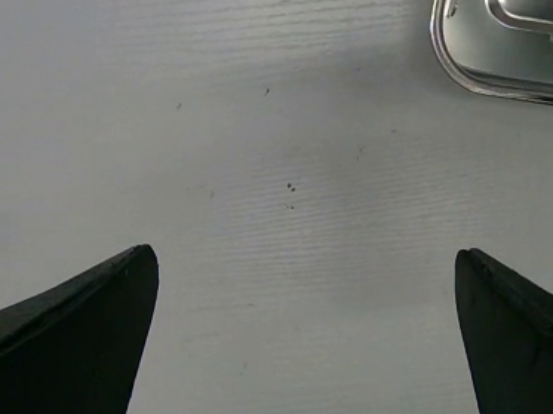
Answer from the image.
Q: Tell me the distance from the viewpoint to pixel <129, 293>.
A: 0.133 m
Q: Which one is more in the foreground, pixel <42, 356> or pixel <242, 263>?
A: pixel <42, 356>
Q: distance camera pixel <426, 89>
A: 0.285 m
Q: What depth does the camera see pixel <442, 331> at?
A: 0.320 m
